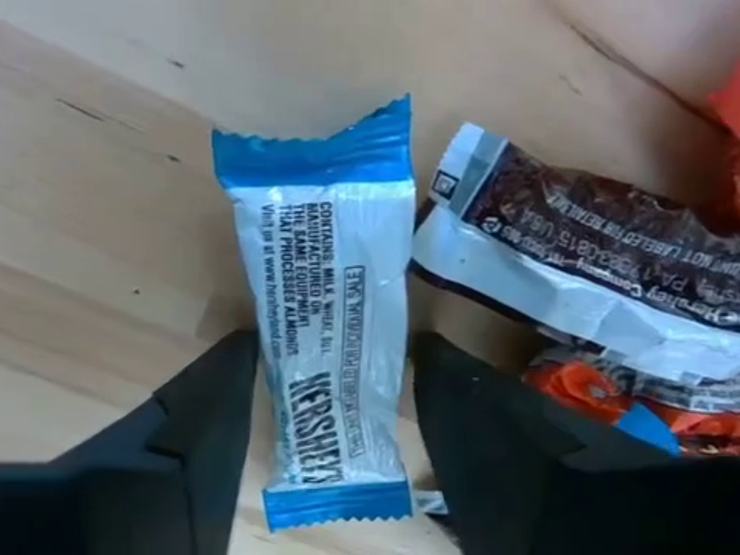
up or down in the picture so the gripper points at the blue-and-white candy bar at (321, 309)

up

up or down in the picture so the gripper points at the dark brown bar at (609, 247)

up

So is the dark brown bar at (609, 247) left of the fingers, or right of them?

right

